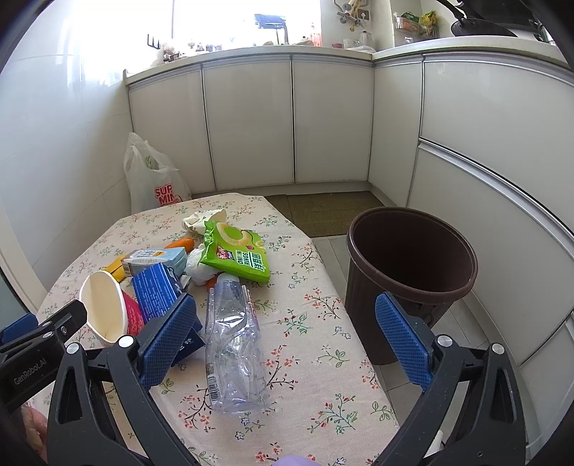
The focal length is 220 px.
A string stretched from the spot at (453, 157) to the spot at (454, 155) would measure 0.5 inches.
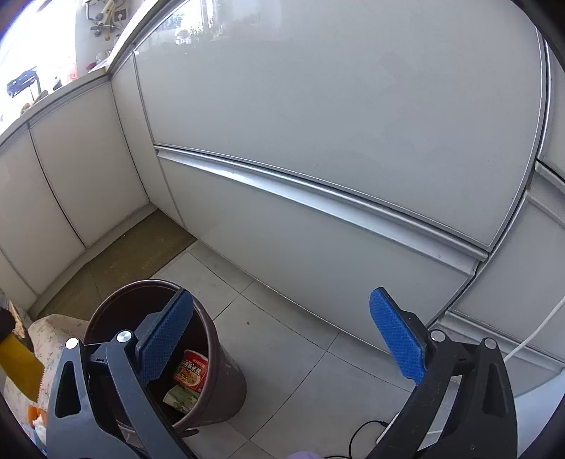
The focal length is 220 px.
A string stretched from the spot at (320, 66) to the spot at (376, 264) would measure 9.2 inches.
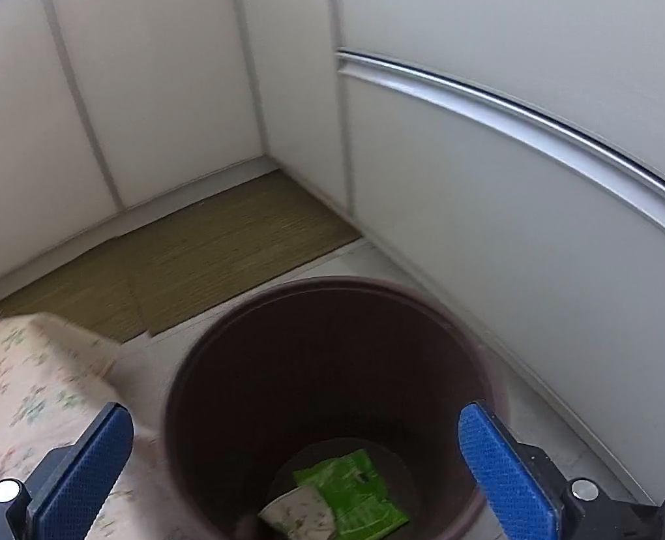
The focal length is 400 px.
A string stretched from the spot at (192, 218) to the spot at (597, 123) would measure 36.4 inches.
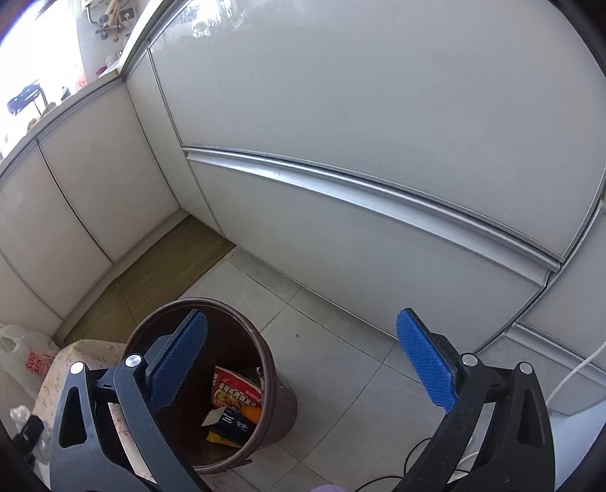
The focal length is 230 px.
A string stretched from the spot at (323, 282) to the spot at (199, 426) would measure 16.0 inches.
